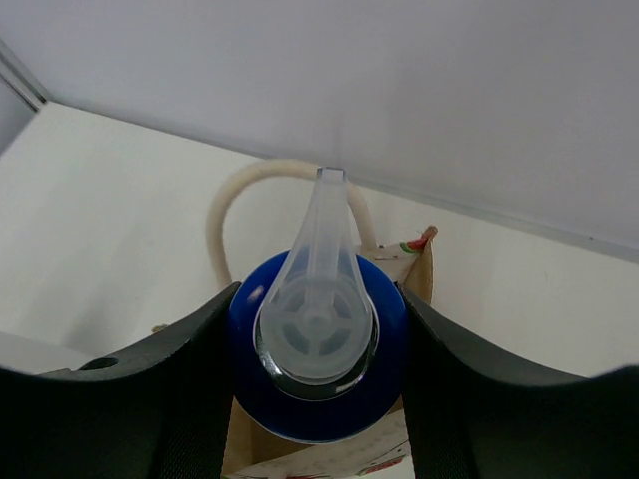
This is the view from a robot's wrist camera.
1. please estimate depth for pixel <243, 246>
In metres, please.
Roughly 0.460 m.
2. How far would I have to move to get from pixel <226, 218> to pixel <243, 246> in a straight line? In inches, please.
Roughly 1.8 in.
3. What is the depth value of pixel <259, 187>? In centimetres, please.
Roughly 49.6 cm.
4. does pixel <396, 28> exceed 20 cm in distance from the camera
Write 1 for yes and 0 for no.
1
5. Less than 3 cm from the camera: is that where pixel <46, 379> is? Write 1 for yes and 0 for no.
0
